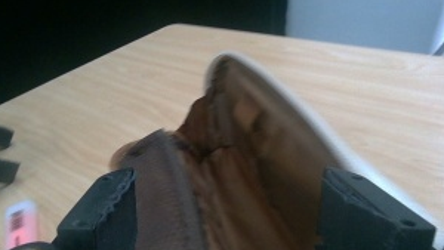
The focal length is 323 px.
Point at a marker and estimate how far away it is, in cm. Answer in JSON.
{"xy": [21, 222], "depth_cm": 26.3}
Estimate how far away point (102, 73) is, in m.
0.523
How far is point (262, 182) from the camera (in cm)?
22.8
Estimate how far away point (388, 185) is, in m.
0.252
